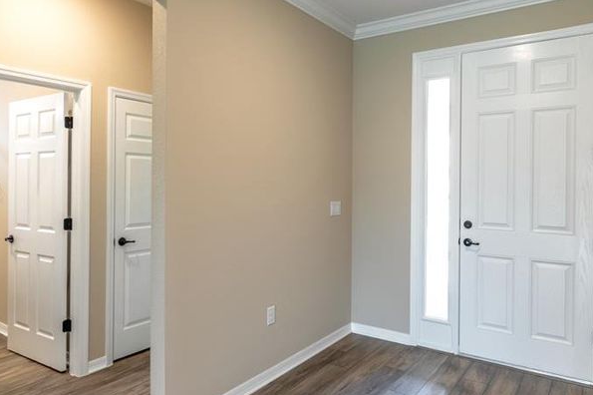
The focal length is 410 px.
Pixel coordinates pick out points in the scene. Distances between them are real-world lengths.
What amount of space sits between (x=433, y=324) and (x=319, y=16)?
277 centimetres

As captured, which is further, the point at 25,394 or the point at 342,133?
the point at 342,133

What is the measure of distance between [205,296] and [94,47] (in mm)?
2095

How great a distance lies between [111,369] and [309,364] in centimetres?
152

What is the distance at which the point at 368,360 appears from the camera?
3.38 meters

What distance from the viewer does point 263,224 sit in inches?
116

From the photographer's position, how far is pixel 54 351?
10.5 feet

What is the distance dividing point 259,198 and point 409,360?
70.4 inches

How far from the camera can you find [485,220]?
329 centimetres

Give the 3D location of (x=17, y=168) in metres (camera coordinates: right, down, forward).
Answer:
(-2.36, -0.26, 3.46)

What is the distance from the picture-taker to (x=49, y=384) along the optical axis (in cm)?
298

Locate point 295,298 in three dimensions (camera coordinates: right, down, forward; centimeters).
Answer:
(-1, 78, 329)

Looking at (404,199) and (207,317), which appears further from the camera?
(404,199)

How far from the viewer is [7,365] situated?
3.29 m

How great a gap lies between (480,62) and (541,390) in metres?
2.42

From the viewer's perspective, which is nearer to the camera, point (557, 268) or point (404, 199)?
point (557, 268)

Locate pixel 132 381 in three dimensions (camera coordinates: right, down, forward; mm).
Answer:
(-1175, 1303, 3032)

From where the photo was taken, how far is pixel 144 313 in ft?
11.7

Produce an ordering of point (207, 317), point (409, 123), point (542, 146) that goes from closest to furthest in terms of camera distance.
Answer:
point (207, 317)
point (542, 146)
point (409, 123)

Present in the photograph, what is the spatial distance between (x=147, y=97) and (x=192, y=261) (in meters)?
1.74

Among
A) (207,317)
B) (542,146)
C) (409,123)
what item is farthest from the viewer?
(409,123)

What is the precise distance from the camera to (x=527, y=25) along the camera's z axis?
120 inches

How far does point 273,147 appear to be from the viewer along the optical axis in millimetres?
2992
